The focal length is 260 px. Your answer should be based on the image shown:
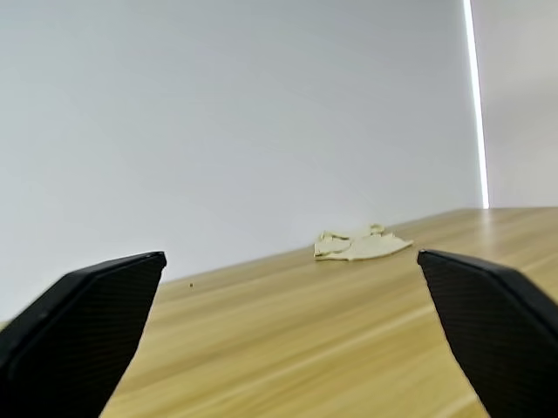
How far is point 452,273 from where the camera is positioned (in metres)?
0.076

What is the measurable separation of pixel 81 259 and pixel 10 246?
0.122 m

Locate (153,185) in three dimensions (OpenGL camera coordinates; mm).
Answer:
(-285, 90, -583)

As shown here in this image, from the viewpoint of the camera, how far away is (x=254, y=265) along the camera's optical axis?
2.082 feet

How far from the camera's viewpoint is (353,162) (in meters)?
0.747

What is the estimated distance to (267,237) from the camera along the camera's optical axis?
691mm

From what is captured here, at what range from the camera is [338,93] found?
709 mm

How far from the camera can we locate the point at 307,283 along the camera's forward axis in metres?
0.470

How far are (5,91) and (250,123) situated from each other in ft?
1.571

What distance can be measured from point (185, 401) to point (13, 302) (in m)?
0.535

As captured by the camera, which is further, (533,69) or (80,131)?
(533,69)

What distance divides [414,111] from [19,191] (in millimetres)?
986

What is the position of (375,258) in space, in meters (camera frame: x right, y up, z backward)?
(0.193, -0.066, -0.554)

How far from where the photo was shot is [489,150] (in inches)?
33.49

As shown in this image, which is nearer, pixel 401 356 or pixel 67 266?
pixel 401 356

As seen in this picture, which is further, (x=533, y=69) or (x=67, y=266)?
(x=533, y=69)

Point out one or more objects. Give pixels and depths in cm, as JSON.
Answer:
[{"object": "small cream cloth", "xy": [362, 243], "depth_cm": 66.2}]

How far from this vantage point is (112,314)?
67 millimetres
